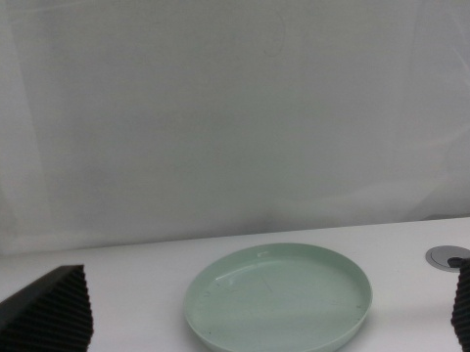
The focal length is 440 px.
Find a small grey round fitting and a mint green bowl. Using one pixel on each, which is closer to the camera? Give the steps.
Small grey round fitting: pixel (446, 255), depth ≈ 51.4 cm
Mint green bowl: pixel (280, 297), depth ≈ 45.7 cm
Comparison: 45.7 < 51.4
Answer: mint green bowl
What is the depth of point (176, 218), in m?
0.615
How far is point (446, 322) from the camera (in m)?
0.404
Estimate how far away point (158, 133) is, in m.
0.572
